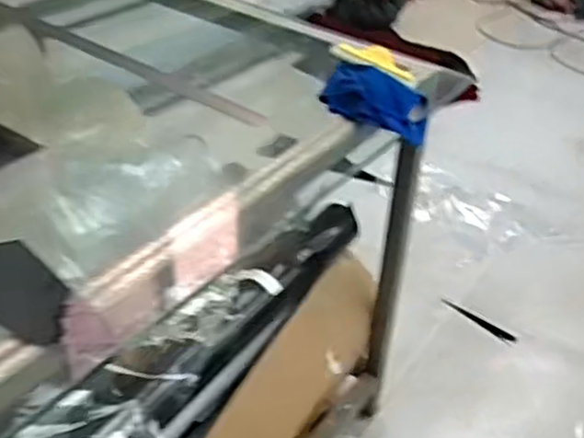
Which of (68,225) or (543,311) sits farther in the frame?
(543,311)

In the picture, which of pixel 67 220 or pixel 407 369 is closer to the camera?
pixel 67 220

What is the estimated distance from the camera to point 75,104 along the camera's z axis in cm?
223.3

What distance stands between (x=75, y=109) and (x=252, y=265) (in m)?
1.077

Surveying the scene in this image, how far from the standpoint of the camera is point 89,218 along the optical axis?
145.6 cm

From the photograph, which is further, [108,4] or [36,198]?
[108,4]

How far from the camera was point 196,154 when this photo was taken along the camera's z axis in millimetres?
2623

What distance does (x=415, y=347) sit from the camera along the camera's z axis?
190.4cm

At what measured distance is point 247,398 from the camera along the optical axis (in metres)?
1.312

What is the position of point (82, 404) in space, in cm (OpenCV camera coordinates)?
(-32.0, 28.5, 112.1)

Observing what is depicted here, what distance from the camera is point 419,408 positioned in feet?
5.826

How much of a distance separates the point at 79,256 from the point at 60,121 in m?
0.928

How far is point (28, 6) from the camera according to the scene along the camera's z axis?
2.104 meters

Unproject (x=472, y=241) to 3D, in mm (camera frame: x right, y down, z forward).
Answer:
(585, 73, 2295)

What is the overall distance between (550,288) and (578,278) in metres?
0.091

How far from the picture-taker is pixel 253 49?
8.680ft

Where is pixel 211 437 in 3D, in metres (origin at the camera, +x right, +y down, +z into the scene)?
(-0.138, 0.380, 1.251)

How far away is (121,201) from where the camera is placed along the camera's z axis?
59.68 inches

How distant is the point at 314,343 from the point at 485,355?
63.3cm

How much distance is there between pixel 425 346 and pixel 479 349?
0.470ft

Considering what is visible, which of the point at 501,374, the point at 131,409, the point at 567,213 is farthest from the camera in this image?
the point at 567,213

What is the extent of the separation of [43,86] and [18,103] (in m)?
0.087

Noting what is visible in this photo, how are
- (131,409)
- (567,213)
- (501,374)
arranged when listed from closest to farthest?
(131,409), (501,374), (567,213)
